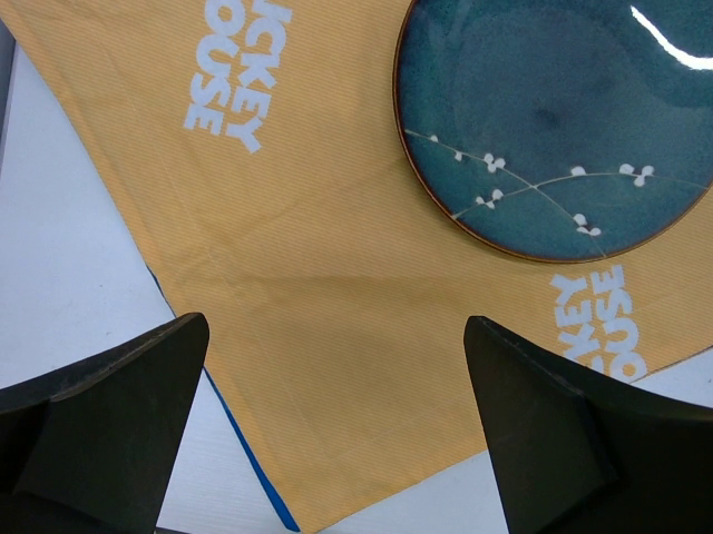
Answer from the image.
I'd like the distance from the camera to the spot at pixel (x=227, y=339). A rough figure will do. That's 30 centimetres.
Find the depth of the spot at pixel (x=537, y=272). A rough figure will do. Around 29 centimetres.
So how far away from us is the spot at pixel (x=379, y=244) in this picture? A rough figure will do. 29 centimetres, roughly.
